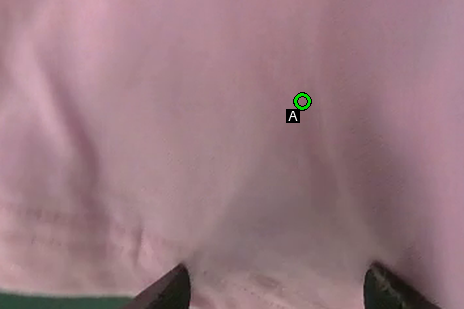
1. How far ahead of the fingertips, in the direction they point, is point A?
0.7 inches.
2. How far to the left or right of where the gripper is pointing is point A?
0.2 inches to the right.
